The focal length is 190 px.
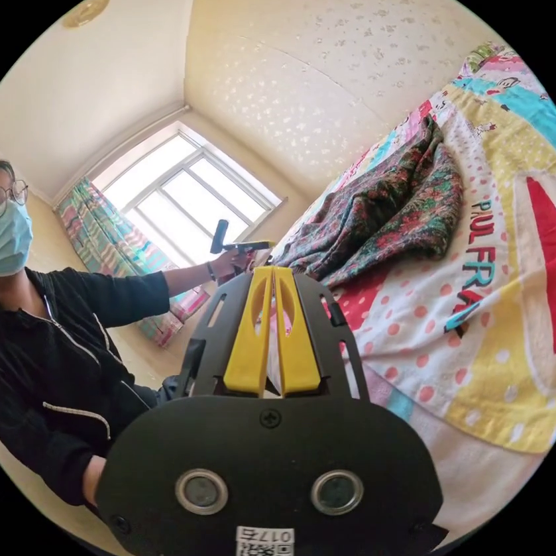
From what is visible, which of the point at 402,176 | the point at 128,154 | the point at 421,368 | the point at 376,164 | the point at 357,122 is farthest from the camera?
the point at 128,154

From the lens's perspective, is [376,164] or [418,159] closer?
[418,159]

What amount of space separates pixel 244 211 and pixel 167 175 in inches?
47.85

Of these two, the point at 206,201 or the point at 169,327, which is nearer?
the point at 169,327

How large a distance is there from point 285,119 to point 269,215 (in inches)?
45.41

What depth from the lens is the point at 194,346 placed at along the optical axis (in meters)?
0.07

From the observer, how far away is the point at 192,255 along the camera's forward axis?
205.1cm

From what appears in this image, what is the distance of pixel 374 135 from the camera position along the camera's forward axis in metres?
1.22

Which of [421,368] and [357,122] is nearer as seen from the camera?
[421,368]

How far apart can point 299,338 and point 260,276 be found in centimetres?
4.7

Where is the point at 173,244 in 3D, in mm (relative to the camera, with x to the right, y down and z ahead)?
(-1234, -389, 1963)

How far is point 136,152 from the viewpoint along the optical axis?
69.60 inches

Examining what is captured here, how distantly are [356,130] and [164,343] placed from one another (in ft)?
9.08

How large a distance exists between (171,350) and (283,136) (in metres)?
2.73

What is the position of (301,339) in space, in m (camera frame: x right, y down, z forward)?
(0.010, 0.025, 0.074)

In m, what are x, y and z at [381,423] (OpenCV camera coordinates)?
(0.032, 0.045, 0.042)

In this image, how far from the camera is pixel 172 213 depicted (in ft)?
6.63

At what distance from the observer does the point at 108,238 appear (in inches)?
56.27

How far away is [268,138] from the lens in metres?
1.93

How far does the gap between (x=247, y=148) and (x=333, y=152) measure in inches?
51.98

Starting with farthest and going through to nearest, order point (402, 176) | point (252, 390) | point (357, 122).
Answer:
point (357, 122), point (402, 176), point (252, 390)

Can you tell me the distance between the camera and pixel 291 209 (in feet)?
7.62

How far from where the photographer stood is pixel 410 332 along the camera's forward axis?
10.8 centimetres
